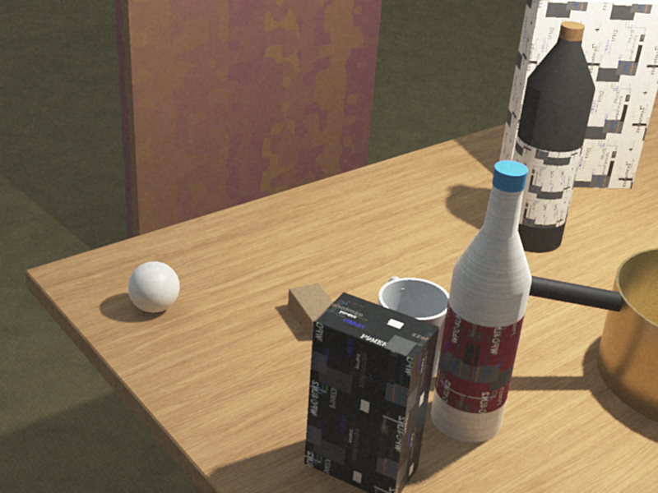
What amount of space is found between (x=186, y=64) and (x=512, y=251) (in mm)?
1325

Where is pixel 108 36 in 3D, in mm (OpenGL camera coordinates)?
(-859, 817, -3725)

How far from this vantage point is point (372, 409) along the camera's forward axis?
0.88 meters

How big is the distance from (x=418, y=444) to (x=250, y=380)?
0.723 feet

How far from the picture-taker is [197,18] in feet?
6.66

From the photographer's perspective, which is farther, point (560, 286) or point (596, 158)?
point (596, 158)

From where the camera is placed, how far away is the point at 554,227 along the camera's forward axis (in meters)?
1.31

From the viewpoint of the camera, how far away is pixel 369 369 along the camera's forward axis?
854 millimetres

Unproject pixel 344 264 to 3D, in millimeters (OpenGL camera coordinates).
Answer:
(20, -25, -1271)

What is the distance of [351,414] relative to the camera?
0.89m

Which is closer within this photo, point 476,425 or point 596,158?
point 476,425

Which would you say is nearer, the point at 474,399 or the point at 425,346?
the point at 425,346

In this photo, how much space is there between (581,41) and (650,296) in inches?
12.95

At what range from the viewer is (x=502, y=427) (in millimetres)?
1019

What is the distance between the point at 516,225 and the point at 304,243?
46.9cm

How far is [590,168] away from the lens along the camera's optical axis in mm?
1485

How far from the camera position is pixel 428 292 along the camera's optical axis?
1.10 metres

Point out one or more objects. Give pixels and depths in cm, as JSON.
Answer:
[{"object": "bottle", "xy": [484, 318], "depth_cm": 91.3}]
